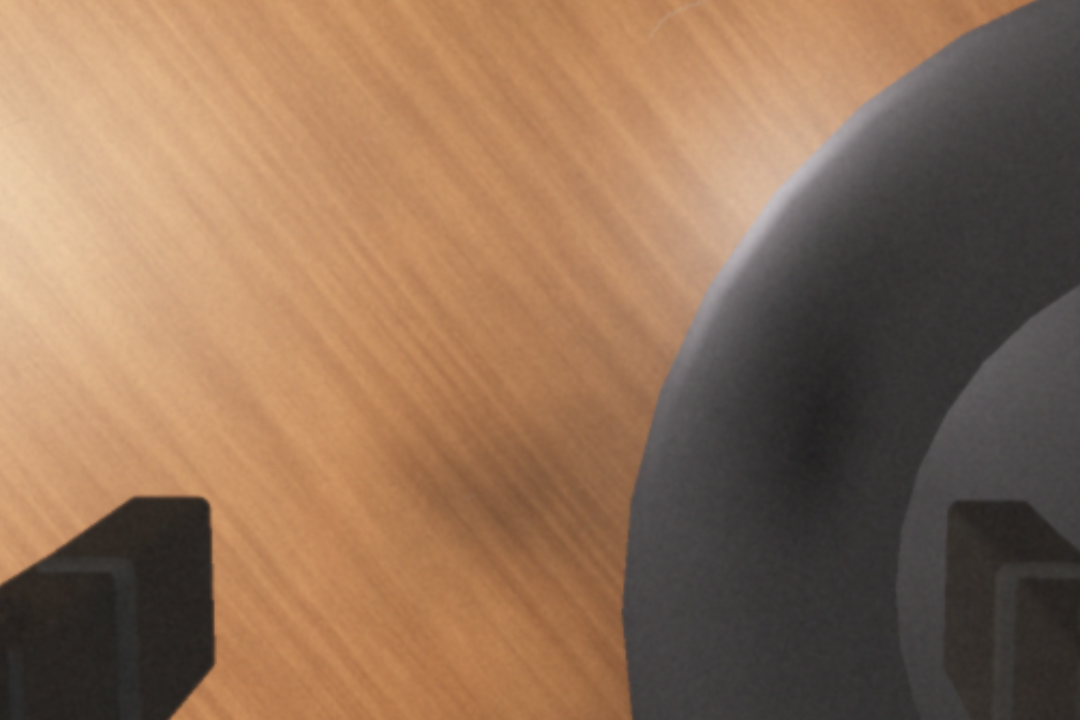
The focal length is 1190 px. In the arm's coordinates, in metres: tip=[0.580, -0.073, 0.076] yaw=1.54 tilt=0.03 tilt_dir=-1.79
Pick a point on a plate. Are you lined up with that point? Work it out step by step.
Plate: pixel (1055, 339)
Spot straight below the gripper: (600, 503)
Error right in the picture ≈ 0.068 m
Error up in the picture ≈ 0.027 m
Picture right, in the arm's axes = (cos(yaw), sin(yaw)) = (cos(1.54), sin(1.54)) = (0.031, 1.000)
Picture up, in the arm's axes = (-sin(yaw), cos(yaw)) = (-1.000, 0.031)
Move = error right · picture right + error up · picture up = 0.068 · (0.031, 1.000) + 0.027 · (-1.000, 0.031) = (-0.025, 0.069) m
Goal = tip + move = (0.580, -0.073) + (-0.025, 0.069) = (0.555, -0.004) m
Length of the move = √((-0.025)² + 0.069²) = 0.073 m
Lined up (within 0.02 m)? 0.073 ≥ 0.02, so no
